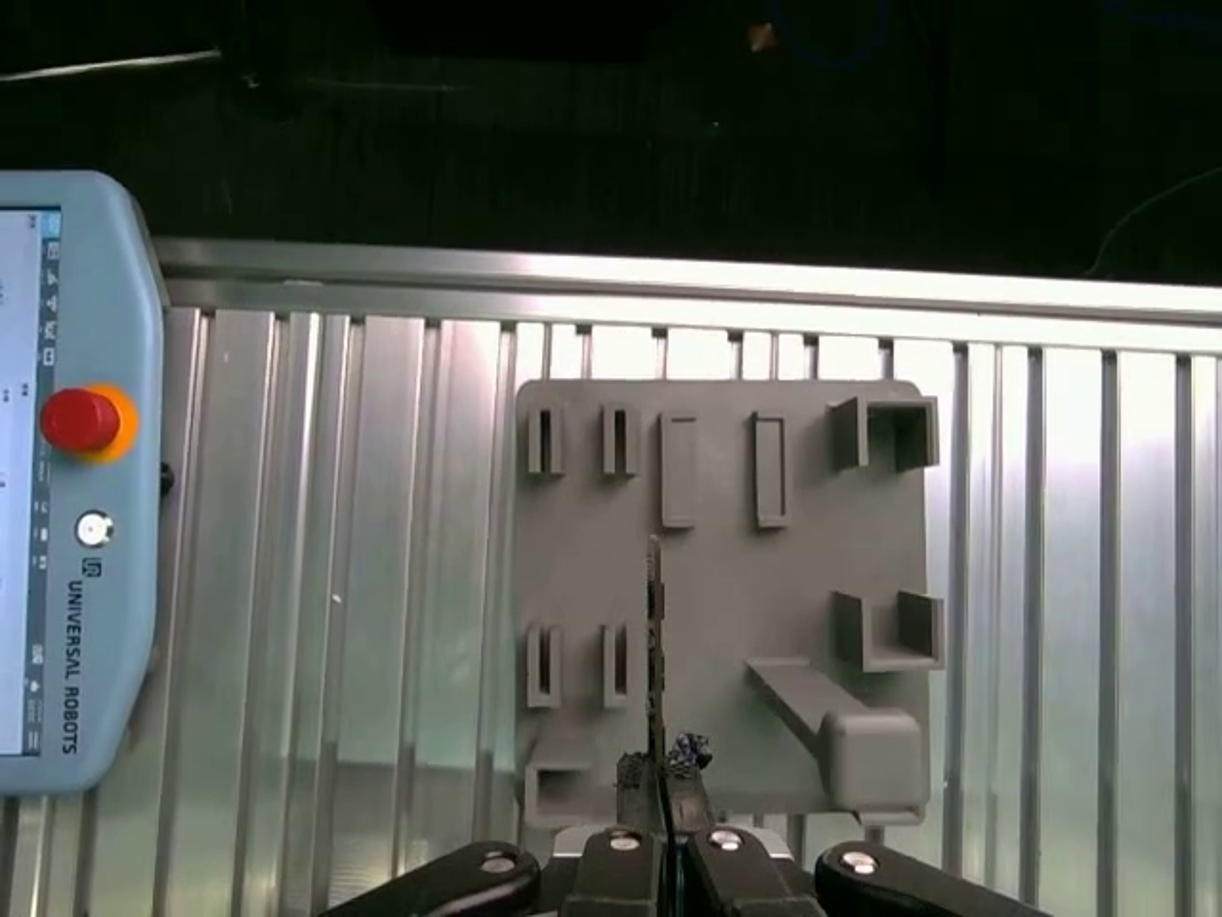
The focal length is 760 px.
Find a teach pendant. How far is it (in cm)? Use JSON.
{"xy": [77, 480], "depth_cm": 35.0}
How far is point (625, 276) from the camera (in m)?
0.394
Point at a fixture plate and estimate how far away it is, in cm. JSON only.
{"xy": [726, 575], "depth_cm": 38.1}
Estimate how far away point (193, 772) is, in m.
0.379
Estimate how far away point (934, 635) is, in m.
0.344
